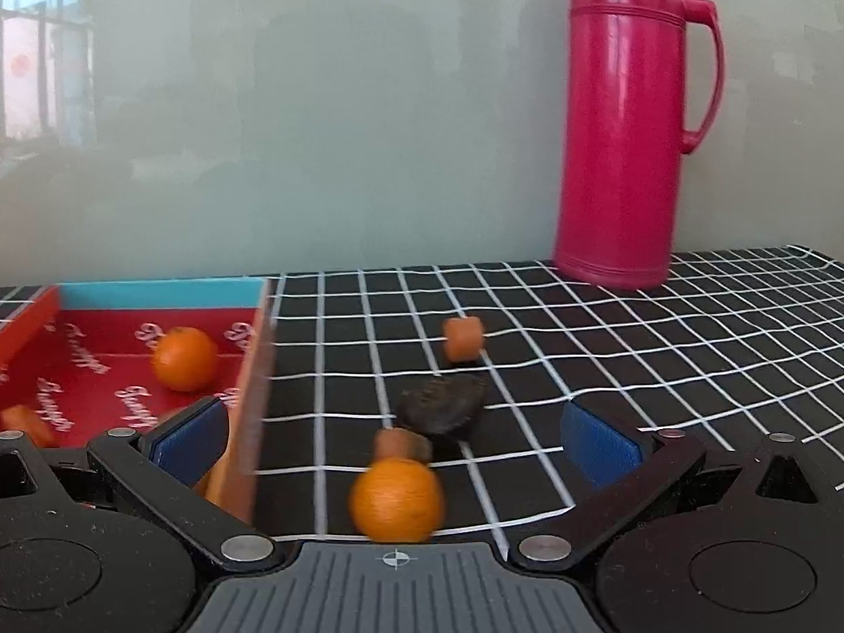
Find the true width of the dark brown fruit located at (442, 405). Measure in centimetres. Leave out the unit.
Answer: 4.9
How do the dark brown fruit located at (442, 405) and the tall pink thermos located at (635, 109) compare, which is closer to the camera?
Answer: dark brown fruit
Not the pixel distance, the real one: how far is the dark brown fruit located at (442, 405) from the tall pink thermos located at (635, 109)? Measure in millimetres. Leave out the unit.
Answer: 355
